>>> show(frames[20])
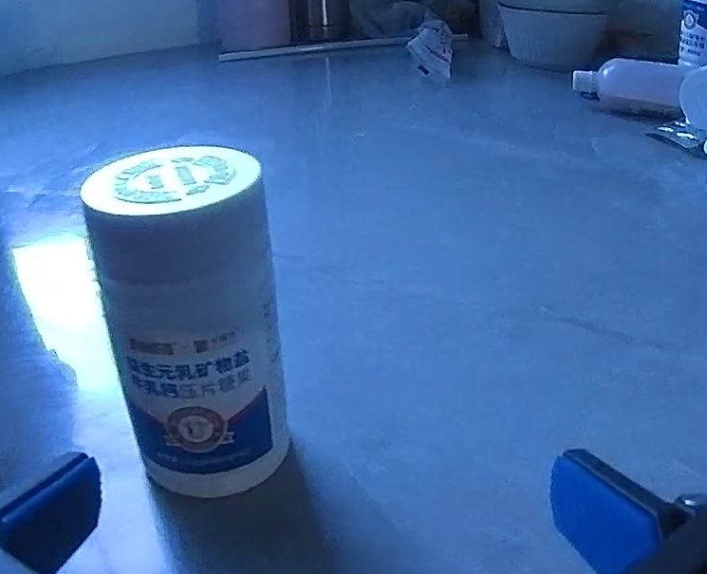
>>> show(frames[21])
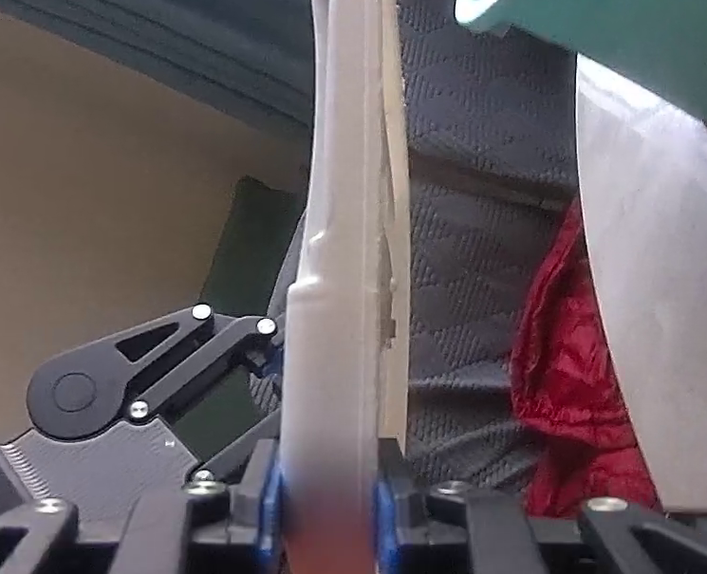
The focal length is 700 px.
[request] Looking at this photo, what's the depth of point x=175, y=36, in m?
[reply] 1.179
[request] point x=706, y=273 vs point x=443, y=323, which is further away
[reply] point x=443, y=323
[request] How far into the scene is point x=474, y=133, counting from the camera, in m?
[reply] 0.959
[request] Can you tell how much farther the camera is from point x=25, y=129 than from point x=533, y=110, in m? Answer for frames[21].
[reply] 0.639
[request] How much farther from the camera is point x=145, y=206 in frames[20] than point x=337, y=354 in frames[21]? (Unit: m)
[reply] 0.045
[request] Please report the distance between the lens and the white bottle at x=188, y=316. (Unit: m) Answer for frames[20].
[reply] 0.167
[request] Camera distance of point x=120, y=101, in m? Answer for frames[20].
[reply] 0.618
